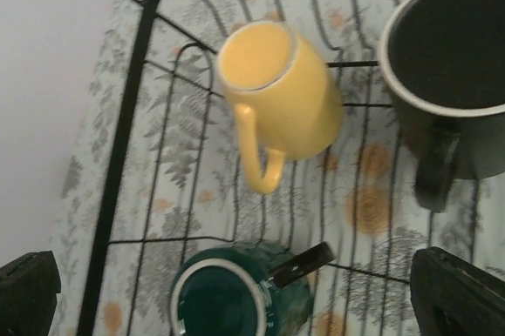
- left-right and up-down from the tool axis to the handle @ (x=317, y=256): 6.2 centimetres right, 12.1 centimetres down
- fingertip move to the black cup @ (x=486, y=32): 12.1 centimetres right, 4.1 centimetres up, 11.2 centimetres forward
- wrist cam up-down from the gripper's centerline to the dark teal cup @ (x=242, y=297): 12.6 centimetres down
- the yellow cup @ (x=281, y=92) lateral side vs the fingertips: Right
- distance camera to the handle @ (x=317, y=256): 27.0 centimetres
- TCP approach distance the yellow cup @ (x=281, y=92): 15.4 centimetres
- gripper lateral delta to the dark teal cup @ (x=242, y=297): 0.8 centimetres right
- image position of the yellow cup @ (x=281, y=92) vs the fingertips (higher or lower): Higher
